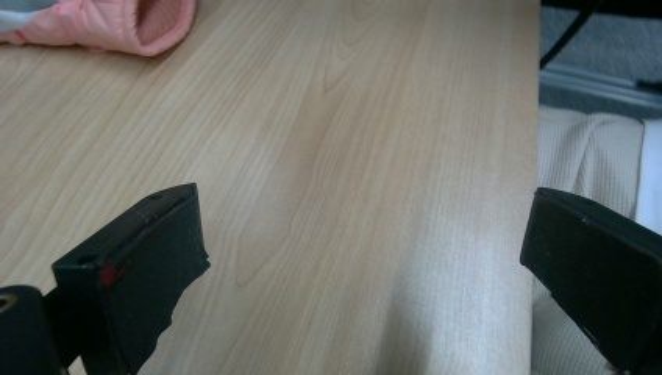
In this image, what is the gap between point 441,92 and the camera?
0.21m

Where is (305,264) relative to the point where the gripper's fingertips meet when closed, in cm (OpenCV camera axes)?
(-2.2, 2.9, 4.7)

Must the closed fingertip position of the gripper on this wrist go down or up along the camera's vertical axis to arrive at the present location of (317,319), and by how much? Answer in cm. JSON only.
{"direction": "down", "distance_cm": 5.0}

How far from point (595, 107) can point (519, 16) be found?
0.87 metres

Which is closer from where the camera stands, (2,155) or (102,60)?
(2,155)

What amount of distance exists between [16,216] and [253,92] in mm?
144

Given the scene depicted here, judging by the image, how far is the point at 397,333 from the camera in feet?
0.47

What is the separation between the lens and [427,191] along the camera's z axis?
179mm

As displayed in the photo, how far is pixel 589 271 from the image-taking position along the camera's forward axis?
0.07 m

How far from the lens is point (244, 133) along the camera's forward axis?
20.1 centimetres

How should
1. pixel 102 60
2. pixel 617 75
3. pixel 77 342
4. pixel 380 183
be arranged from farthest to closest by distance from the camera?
pixel 617 75 → pixel 102 60 → pixel 380 183 → pixel 77 342

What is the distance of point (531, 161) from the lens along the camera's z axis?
0.613 feet

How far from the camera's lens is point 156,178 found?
18.7 cm

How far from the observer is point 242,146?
0.20 metres

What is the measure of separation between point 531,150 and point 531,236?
12.4 cm

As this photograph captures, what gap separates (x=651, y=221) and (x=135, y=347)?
0.25 meters

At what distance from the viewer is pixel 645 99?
36.12 inches

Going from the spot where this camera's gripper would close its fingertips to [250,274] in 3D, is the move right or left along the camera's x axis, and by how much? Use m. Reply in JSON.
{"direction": "left", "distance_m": 0.047}

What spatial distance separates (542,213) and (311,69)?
180mm

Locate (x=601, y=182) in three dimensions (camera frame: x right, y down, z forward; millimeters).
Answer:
(158, -3, 196)

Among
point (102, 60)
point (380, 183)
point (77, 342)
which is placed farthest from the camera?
point (102, 60)

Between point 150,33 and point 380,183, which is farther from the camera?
point 150,33

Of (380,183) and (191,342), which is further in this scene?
(380,183)

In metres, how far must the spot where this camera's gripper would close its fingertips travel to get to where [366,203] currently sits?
0.06

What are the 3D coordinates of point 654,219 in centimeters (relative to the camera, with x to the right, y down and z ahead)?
(17.9, 1.7, 18.6)

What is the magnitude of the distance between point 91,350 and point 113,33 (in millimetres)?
211

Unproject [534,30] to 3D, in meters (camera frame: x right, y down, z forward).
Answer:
(0.148, -0.115, 0.245)
